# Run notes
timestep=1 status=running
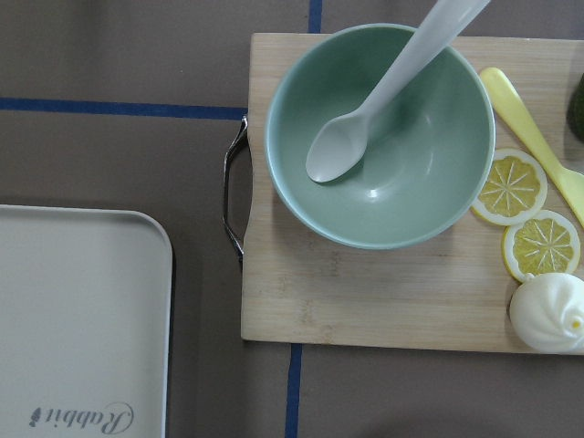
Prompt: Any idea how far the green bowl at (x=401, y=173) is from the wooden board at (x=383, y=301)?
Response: 9.9 centimeters

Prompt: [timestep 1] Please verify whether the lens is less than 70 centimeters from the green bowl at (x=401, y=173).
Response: yes

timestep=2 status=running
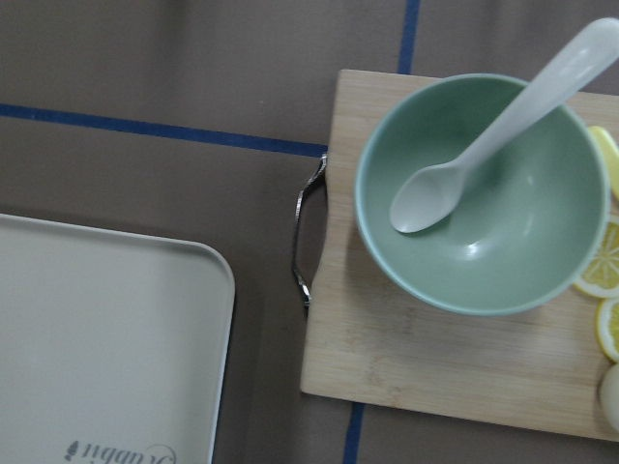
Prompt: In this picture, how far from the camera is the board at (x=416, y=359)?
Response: 31.6 centimeters

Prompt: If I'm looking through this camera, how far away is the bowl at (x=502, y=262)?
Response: 28.4 centimeters

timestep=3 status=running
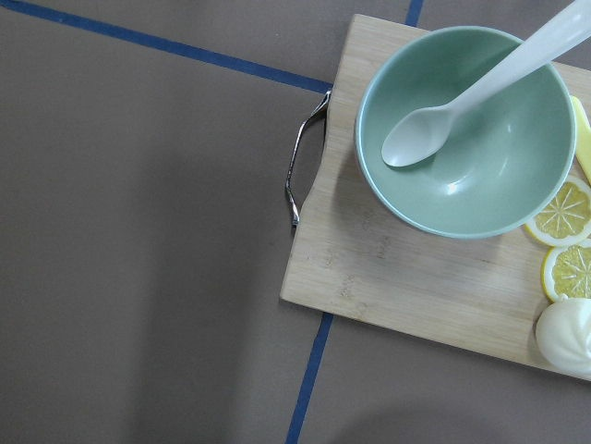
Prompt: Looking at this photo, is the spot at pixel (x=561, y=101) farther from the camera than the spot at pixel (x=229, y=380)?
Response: no

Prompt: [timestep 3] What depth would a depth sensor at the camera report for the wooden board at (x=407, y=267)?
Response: 34.5 centimeters

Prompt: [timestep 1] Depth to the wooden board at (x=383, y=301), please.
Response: 32.5 centimeters

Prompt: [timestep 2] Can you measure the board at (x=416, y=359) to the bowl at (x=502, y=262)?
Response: 9.1 centimeters

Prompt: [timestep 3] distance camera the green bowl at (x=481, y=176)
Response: 31.6 centimeters

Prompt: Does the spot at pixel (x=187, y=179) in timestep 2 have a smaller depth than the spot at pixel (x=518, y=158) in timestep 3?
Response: no

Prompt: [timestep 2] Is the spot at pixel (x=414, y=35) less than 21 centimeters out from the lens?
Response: no

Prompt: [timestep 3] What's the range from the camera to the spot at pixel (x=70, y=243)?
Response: 36.2 centimeters

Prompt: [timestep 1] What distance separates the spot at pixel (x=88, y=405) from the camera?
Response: 34.2 centimeters

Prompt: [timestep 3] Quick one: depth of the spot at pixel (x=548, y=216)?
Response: 34.2 centimeters

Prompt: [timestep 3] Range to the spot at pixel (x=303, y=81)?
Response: 35.6 centimeters

